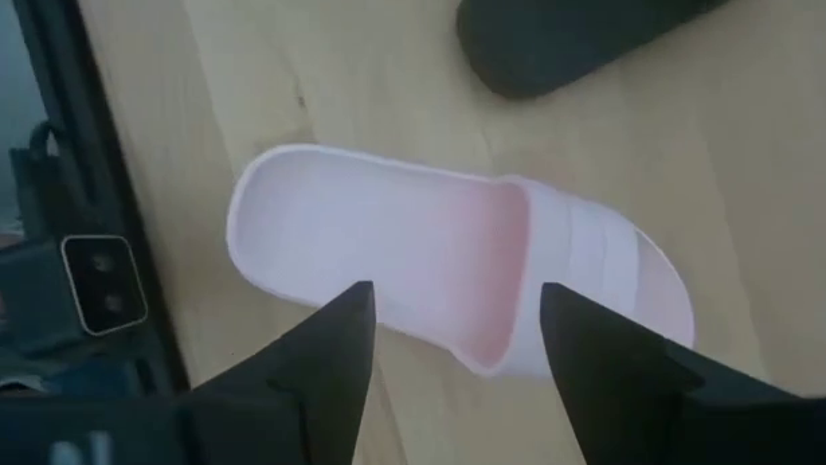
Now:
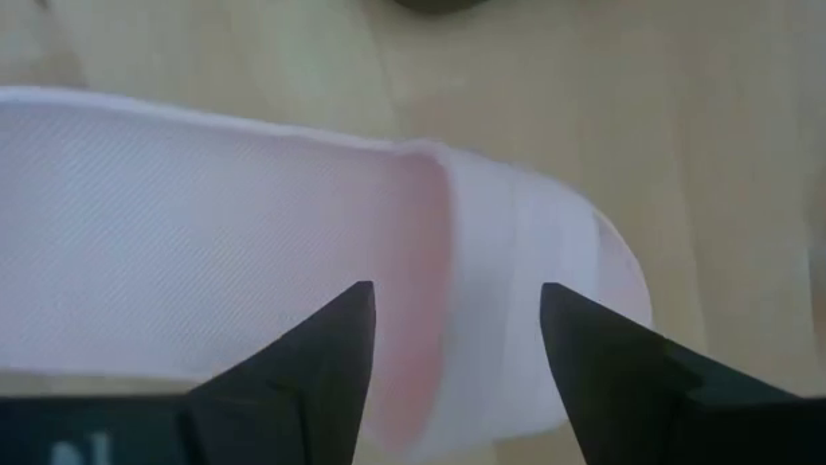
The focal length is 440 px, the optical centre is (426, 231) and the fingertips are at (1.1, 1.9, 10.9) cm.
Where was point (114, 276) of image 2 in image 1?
[328, 248]
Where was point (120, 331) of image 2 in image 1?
[327, 280]
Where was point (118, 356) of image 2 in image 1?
[325, 296]
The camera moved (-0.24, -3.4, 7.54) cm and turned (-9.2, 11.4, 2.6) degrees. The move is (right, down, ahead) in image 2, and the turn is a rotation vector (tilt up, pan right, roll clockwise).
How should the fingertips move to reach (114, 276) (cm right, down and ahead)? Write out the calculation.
Match in image 1: (328, 248)
Lens distortion: small
Without the rotation = (328, 248) rotated by (9.2, -11.4, -2.6) degrees = (229, 182)
Disparity in x = 229 - 114 = 115 px
Pixels from centre = 229 - 426 = -197 px
Depth = (focal length * move right - pixels from centre * move ahead) / disparity = (440 * (-0.24) - (-197) * 7.54) / 115 = (-105.6 - (-1485.38)) / 115 = 1379.78 / 115 = 12.0 cm
Right of the camera = (x - centre x) * depth / focal length = (114 - 426) * 12.0 / 440 = -8.5 cm
Down from the camera = (y - centre y) * depth / focal length = (276 - 231) * 12.0 / 440 = 1.2 cm
From the fingertips = (right, down, depth) - fingertips = (-8.5, 1.2, 12.0) - (1.1, 1.9, 10.9) = (-9.6, -0.7, 1.1) cm
If I closed now, would that point be between the fingertips? no
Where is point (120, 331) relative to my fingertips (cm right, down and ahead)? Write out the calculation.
Match in image 1: (327, 280)
Lens distortion: small
Without the rotation = (327, 280) rotated by (9.2, -11.4, -2.6) degrees = (231, 217)
Disparity in y = 217 - 331 = -114 px
Pixels from centre = 217 - 231 = -14 px
Depth = (focal length * move down - pixels from centre * move ahead) / disparity = (440 * (-3.4) - (-14) * 7.54) / (-114) = (-1496 - (-105.56)) / (-114) = -1390.44 / (-114) = 12.2 cm
Right of the camera = (x - centre x) * depth / focal length = (120 - 426) * 12.2 / 440 = -8.5 cm
Down from the camera = (y - centre y) * depth / focal length = (331 - 231) * 12.2 / 440 = 2.8 cm
From the fingertips = (right, down, depth) - fingertips = (-8.5, 2.8, 12.2) - (1.1, 1.9, 10.9) = (-9.6, 0.9, 1.3) cm
If I closed now, would that point be between the fingertips? no
